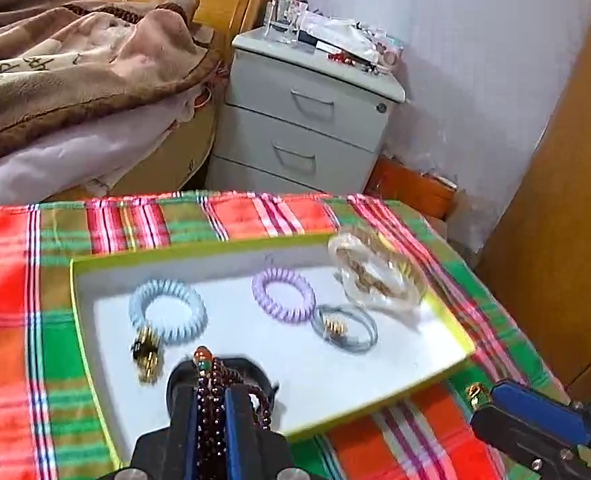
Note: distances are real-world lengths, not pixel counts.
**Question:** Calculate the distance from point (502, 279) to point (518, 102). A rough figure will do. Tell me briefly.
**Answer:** Approximately 60 cm.

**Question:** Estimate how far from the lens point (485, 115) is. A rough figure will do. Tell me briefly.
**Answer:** Its depth is about 129 cm.

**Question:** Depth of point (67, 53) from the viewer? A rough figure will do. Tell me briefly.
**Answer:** 79 cm.

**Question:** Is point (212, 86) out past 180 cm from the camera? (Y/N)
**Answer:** N.

